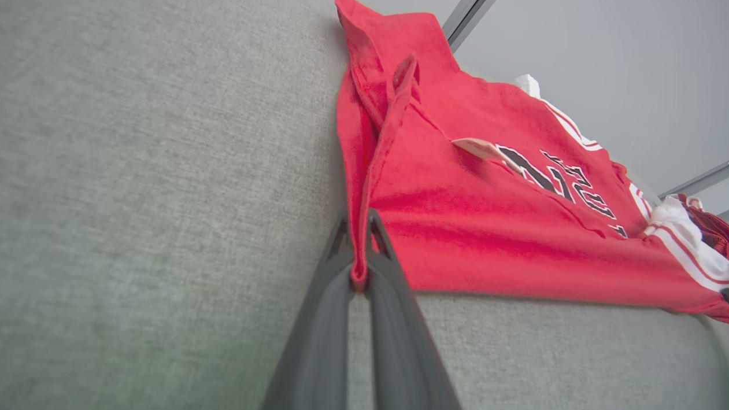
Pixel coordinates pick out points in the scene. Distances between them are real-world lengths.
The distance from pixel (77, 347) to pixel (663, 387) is 31.8 centimetres.
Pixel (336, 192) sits 13.3 centimetres from the camera.
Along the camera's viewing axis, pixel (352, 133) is 14.9 centimetres out.
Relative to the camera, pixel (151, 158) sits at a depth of 10.3 centimetres.
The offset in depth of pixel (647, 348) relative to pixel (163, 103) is 7.8 centimetres.
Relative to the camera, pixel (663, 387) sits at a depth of 18.5 centimetres.
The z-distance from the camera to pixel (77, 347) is 7.3 centimetres.
